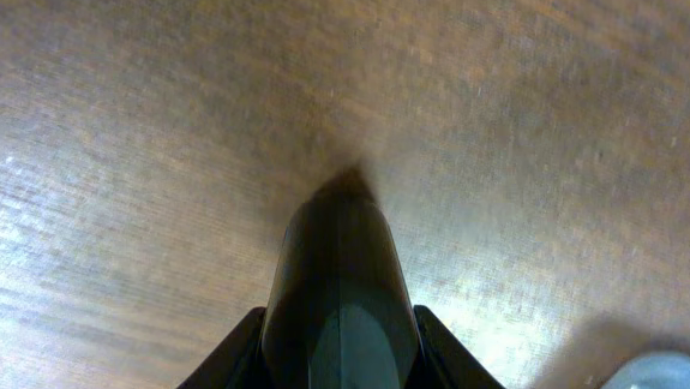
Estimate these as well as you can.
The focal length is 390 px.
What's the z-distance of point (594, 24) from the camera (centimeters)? Roughly 11.1 centimeters from the viewpoint.
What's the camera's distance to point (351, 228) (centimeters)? Approximately 9.5 centimeters.
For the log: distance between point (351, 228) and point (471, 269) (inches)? 2.6 inches
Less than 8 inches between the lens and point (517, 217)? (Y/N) Y
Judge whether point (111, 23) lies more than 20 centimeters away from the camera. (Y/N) N
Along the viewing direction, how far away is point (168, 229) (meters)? Roughly 0.130 meters from the viewpoint.
